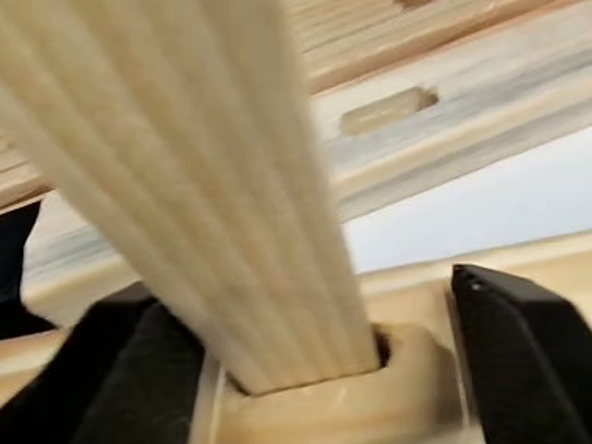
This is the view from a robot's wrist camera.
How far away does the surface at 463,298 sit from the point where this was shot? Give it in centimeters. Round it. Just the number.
9
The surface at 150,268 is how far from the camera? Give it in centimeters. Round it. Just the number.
7
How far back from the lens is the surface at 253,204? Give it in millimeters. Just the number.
60
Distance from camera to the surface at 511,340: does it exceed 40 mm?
yes
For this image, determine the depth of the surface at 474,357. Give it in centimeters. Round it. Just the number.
8
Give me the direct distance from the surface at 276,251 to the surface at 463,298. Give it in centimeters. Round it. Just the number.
4
